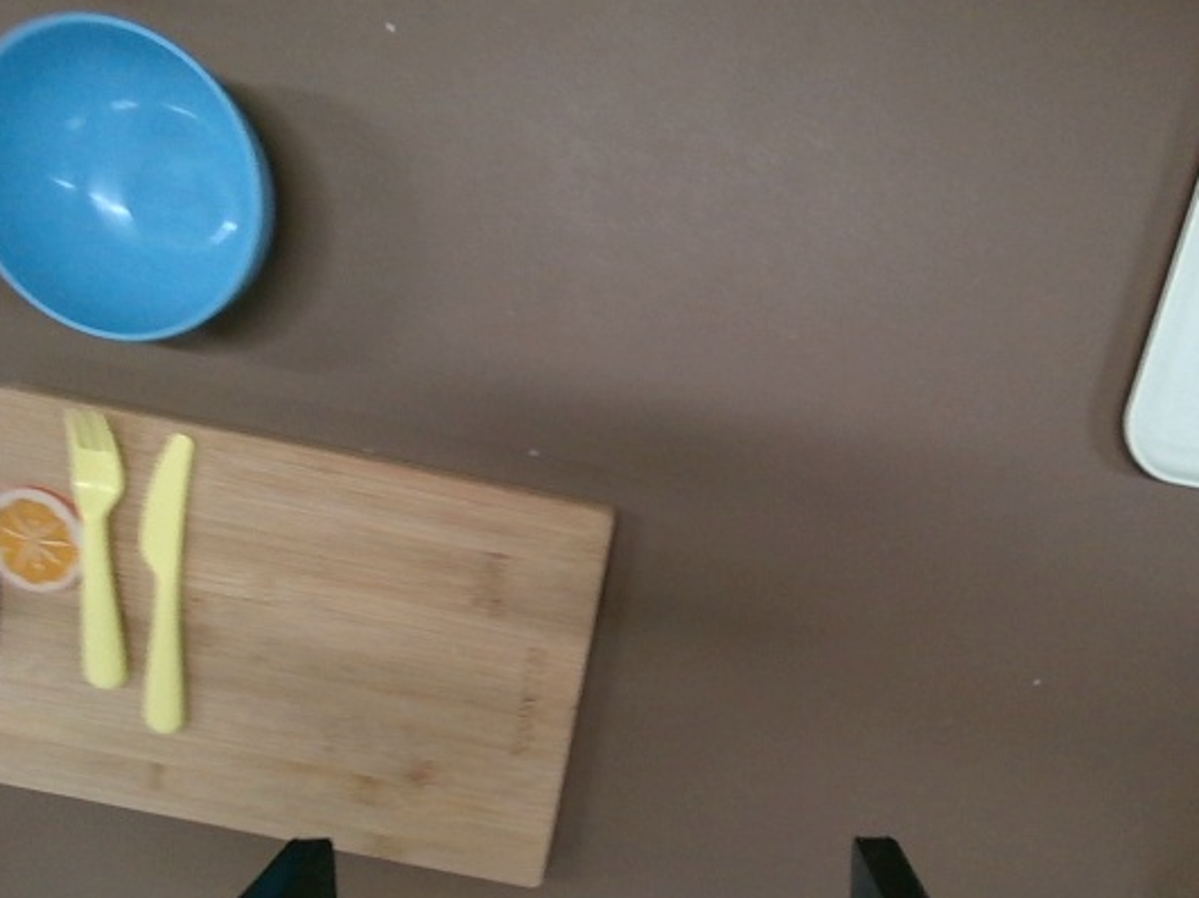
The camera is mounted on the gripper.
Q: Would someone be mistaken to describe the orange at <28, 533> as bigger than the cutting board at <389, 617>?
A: yes
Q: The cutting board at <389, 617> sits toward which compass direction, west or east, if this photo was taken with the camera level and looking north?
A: west
